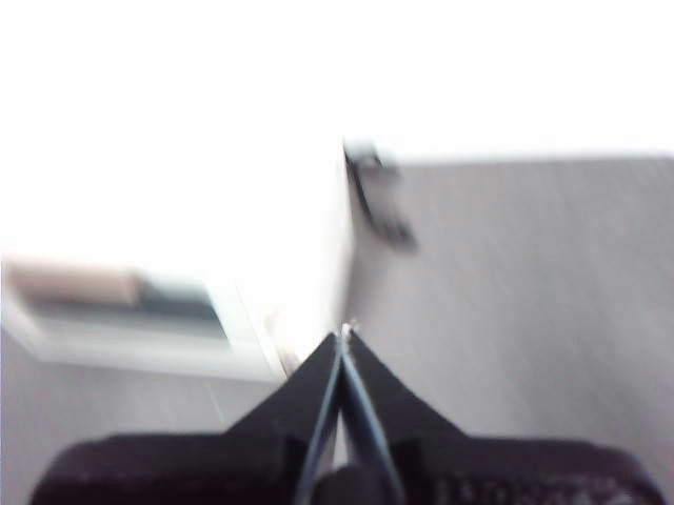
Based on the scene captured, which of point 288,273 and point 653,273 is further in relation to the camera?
point 653,273

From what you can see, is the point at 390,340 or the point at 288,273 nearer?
the point at 288,273

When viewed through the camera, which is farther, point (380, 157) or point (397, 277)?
point (380, 157)

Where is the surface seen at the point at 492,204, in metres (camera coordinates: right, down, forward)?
(0.215, -0.068, 0.698)

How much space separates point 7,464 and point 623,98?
89.5cm

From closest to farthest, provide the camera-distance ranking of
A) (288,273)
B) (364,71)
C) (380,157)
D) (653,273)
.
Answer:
(288,273) < (653,273) < (364,71) < (380,157)

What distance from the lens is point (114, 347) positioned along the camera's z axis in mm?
540

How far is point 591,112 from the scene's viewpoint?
0.710m

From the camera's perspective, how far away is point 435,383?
0.521m

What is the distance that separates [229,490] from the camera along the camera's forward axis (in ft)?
0.173

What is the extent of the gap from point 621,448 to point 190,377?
1.495ft

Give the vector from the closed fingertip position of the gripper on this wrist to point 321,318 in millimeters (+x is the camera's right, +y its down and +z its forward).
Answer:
(-24, 43, 351)

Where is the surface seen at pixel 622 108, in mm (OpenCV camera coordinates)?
(407, -209, 700)

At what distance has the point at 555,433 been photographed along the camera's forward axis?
0.477 metres

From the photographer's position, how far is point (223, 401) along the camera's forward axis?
20.56 inches

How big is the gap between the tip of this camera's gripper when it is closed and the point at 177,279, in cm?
32.6

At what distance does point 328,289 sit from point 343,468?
1.375 feet

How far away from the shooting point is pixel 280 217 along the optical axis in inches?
14.59

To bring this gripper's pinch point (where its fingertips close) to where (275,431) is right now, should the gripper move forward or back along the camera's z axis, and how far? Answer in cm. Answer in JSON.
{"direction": "back", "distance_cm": 5.5}

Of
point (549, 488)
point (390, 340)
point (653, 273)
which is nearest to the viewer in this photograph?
point (549, 488)

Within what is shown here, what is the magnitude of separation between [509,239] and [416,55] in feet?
0.945

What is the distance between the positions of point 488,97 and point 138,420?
630mm

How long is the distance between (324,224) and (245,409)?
222 mm

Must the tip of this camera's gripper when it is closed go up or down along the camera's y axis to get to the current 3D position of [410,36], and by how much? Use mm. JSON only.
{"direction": "up", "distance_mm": 319}

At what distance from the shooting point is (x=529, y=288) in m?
0.597

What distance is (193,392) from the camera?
0.531 metres

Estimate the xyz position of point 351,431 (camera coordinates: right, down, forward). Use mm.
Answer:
(1, 40, 105)
